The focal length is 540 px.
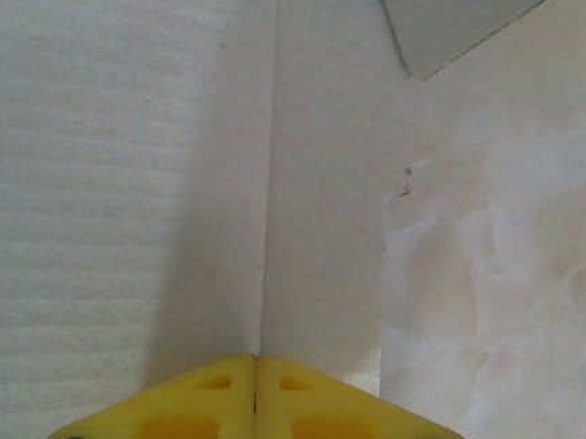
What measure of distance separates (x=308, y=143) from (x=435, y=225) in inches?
1.41

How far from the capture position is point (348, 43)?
0.359 feet

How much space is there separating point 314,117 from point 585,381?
0.102 metres

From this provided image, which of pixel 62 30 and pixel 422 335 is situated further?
pixel 422 335

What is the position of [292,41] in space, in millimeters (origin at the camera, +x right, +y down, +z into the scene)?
(0, -34, 103)

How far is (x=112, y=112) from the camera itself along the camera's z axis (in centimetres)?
8.5

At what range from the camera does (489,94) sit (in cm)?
13.0

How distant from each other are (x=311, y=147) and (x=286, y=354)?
39 mm

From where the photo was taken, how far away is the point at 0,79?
0.077 m

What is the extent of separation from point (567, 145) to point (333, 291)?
8.1 cm

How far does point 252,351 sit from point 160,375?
1.7 centimetres

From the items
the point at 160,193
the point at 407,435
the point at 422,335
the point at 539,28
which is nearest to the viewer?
the point at 407,435

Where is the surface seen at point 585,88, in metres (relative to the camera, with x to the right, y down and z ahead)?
(0.078, -0.035, 0.149)

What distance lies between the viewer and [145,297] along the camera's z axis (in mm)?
88

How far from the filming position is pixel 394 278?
4.53 inches

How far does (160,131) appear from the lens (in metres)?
0.090

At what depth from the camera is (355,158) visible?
110 millimetres

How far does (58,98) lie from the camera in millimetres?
81

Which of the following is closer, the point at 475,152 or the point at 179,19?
the point at 179,19

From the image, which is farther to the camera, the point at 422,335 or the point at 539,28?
the point at 539,28

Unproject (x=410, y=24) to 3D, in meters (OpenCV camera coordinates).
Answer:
(0.024, -0.040, 0.110)

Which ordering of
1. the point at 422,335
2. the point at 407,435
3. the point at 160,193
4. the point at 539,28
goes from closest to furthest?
the point at 407,435 < the point at 160,193 < the point at 422,335 < the point at 539,28
